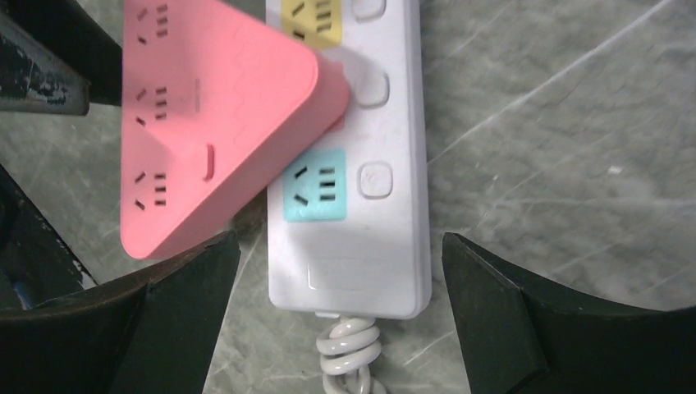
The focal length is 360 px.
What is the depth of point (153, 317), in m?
0.088
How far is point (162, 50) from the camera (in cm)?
17.4
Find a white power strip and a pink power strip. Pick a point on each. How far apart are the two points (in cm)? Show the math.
White power strip: pixel (349, 234), depth ~ 16.4 cm
Pink power strip: pixel (235, 96), depth ~ 15.4 cm
Offset in the image plane ~ 7.8 cm
Depth offset = 16.4 - 15.4 = 1.0 cm
Distance = sqrt(offset in the image plane**2 + depth offset**2) = sqrt(7.8**2 + 1.0**2) = 7.9 cm
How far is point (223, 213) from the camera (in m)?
0.175
